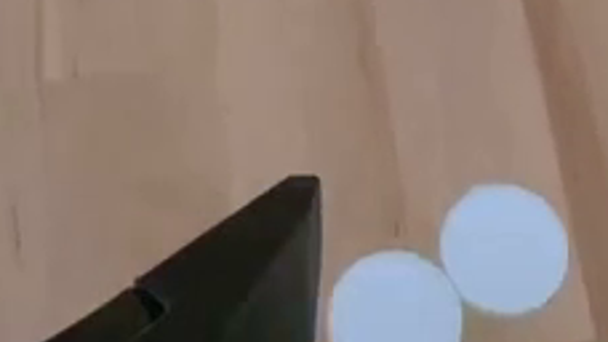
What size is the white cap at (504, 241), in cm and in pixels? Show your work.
Actual span: about 2.6 cm
Endpoints: (504, 185), (504, 313)
Span in pixels = 313 - 185 = 128 px
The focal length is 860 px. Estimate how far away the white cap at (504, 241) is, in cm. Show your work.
Distance = focal length * actual span / span in pixels = 860 * 2.6 / 128 = 17.5 cm
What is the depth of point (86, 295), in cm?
21.9
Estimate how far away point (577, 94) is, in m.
0.262
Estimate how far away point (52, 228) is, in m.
0.224
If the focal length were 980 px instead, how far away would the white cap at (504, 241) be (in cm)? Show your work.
Distance = focal length * actual span / span in pixels = 980 * 2.6 / 128 = 19.9 cm
